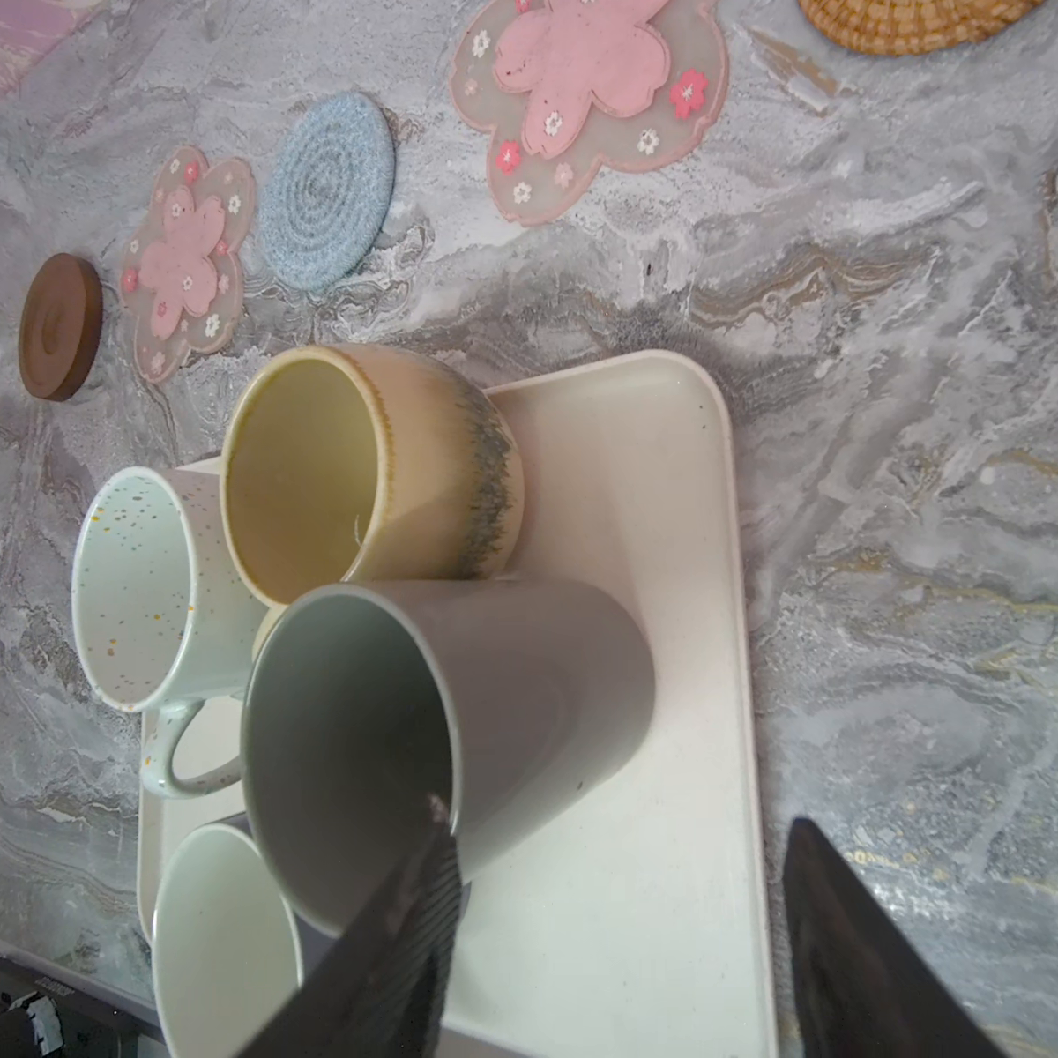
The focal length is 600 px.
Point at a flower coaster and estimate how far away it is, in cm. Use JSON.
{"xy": [179, 284], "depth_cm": 40.8}
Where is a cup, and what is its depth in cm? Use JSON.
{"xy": [167, 614], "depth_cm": 27.9}
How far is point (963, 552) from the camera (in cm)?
19.2
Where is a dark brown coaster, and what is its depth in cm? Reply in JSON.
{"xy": [61, 306], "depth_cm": 46.7}
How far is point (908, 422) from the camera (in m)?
0.202
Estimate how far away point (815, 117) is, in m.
0.224
